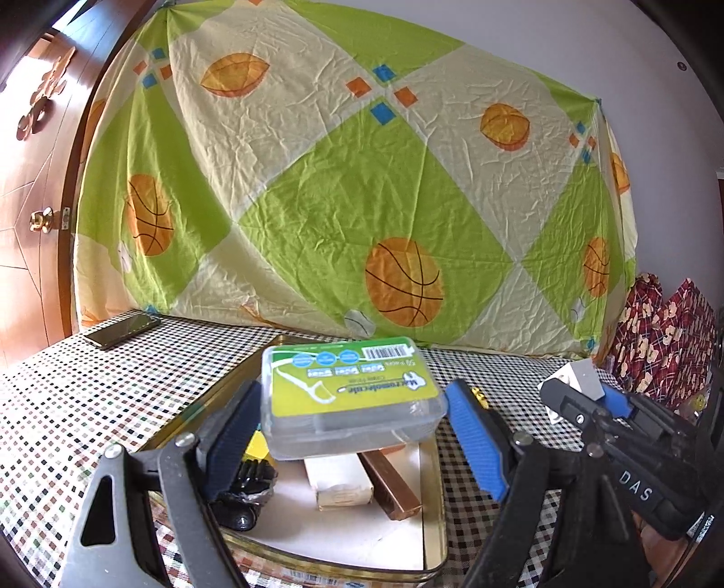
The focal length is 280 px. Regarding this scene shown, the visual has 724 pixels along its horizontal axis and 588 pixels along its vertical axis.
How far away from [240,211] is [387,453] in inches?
17.24

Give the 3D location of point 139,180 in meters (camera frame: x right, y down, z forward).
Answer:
(-0.424, -0.255, 0.378)

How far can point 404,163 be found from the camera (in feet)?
1.43

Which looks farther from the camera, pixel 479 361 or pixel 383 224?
pixel 479 361

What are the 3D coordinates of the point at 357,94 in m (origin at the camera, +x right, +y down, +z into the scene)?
(0.007, -0.393, 0.393)

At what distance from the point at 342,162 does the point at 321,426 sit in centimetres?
44.2

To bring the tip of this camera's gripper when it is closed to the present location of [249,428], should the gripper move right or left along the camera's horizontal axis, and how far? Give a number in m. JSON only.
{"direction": "left", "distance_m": 0.039}

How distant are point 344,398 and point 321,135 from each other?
0.46 metres

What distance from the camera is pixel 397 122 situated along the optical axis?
414mm

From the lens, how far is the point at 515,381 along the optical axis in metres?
0.44

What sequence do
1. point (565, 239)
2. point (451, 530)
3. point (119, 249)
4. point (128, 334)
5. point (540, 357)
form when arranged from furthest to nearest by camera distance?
point (540, 357) > point (565, 239) > point (119, 249) > point (128, 334) > point (451, 530)

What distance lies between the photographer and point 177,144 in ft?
1.27

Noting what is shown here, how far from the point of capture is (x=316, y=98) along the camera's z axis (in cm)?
38.8

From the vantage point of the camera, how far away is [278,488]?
0.17 meters

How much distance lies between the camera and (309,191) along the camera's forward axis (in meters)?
0.43

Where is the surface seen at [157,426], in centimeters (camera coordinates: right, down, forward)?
(-19.5, 11.6, 20.5)

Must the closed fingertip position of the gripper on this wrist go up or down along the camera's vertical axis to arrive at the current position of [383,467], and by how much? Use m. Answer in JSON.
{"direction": "down", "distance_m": 0.087}

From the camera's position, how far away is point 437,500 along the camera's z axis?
144 mm

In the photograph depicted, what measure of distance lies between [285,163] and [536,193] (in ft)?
1.70

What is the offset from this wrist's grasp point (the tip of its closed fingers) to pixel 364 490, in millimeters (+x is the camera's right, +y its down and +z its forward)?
(7, 92, 33)

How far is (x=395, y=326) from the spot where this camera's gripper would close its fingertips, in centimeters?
39.2

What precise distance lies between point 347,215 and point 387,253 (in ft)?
0.32

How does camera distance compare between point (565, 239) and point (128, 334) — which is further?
point (565, 239)

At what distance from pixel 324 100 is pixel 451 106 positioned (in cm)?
24.7

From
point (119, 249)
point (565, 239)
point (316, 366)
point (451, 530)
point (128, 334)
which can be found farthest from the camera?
point (565, 239)

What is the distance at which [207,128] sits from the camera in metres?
0.38

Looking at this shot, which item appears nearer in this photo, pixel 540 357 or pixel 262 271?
pixel 262 271
